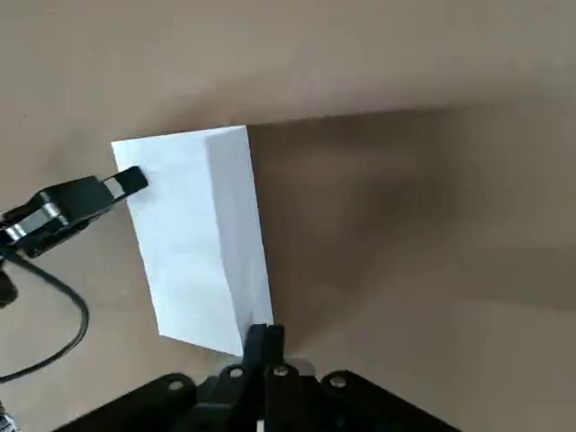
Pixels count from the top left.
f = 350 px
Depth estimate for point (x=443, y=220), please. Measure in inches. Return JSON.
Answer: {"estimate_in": 7.6}
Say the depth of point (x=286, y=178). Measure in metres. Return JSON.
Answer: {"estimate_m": 0.237}
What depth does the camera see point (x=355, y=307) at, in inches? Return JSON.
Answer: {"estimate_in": 9.6}
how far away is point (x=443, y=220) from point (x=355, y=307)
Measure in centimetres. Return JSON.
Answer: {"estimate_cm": 8.8}
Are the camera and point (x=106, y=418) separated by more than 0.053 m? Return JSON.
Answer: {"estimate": true}
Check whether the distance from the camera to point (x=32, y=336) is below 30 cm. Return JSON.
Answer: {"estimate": false}
